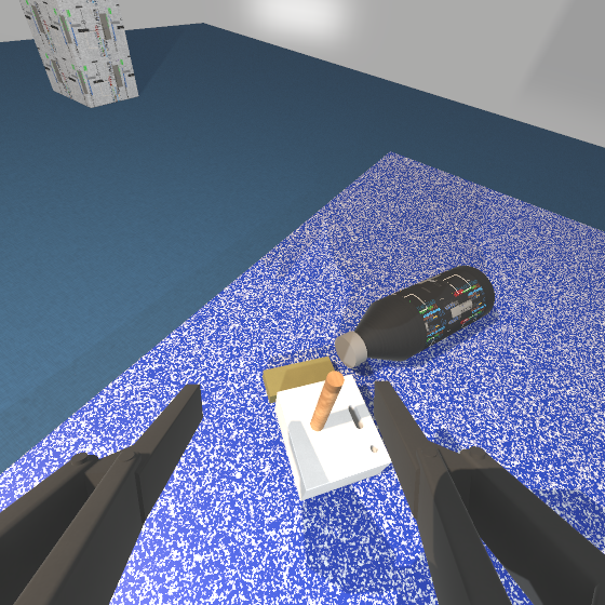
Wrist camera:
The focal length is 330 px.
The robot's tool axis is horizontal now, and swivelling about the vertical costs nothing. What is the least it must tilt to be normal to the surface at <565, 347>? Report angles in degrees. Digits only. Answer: 90
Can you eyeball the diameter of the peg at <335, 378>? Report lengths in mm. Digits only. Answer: 11
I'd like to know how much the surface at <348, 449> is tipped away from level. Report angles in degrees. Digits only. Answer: 0
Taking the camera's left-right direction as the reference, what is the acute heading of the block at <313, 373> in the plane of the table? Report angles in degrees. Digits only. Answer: 18
